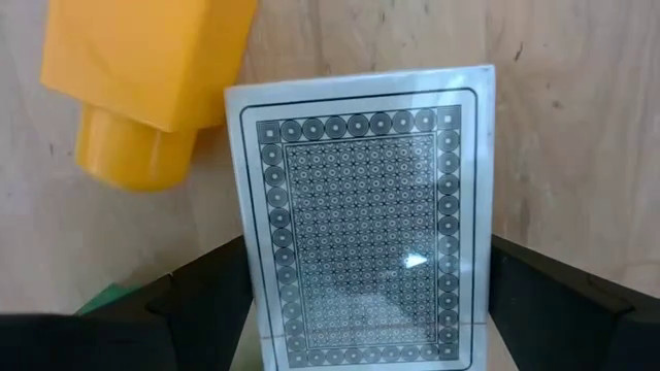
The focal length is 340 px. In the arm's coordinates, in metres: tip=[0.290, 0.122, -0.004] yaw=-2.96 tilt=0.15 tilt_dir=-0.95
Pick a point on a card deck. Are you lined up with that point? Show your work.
Card deck: pixel (367, 215)
Going straight down, the gripper lands at: (363, 245)
Gap right in the picture ≈ 0.000 m
Gap up in the picture ≈ 0.016 m
Picture right, in the arm's axes = (cos(yaw), sin(yaw)) = (cos(-2.96), sin(-2.96)) = (-0.984, -0.181)
Picture up, in the arm's axes = (-sin(yaw), cos(yaw)) = (0.181, -0.984)
Move = gap right × picture right + gap up × picture up = 0.000 × (-0.984, -0.181) + 0.016 × (0.181, -0.984) = (0.003, -0.016) m
Goal = tip + move = (0.290, 0.122) + (0.003, -0.016) = (0.293, 0.106) m
Distance to move = √(0.003² + (-0.016)²) = 0.016 m
Lined up (within 0.02 m)? 0.016 < 0.02, so yes
